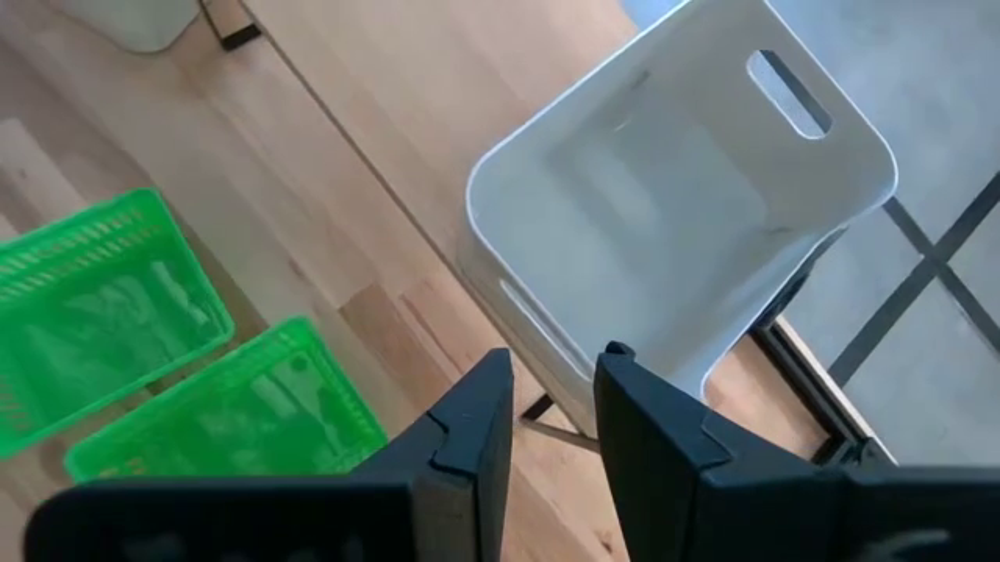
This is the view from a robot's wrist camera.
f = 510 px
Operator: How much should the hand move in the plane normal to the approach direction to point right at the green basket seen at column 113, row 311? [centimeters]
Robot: left: 28.8 cm / down: 8.7 cm
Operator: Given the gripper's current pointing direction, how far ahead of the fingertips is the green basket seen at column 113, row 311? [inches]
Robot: roughly 8.9 in
